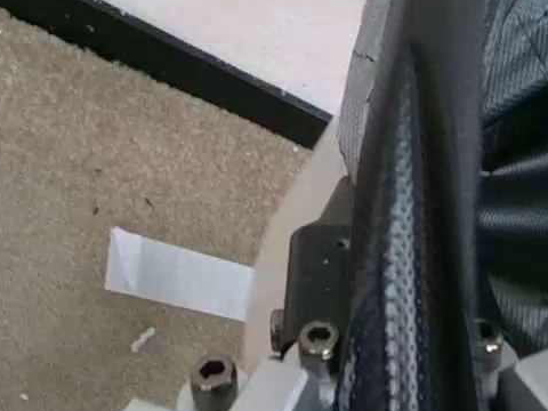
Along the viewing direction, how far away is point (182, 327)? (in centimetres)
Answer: 57.8 cm
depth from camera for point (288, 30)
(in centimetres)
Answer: 62.9 cm
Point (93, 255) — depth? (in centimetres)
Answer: 55.7 cm
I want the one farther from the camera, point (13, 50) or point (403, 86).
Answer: point (13, 50)
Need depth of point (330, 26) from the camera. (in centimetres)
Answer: 62.6 cm
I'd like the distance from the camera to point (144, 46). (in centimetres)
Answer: 63.5 cm
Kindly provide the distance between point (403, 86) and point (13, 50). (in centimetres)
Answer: 56.8 cm
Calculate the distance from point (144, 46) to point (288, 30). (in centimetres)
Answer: 16.2 cm
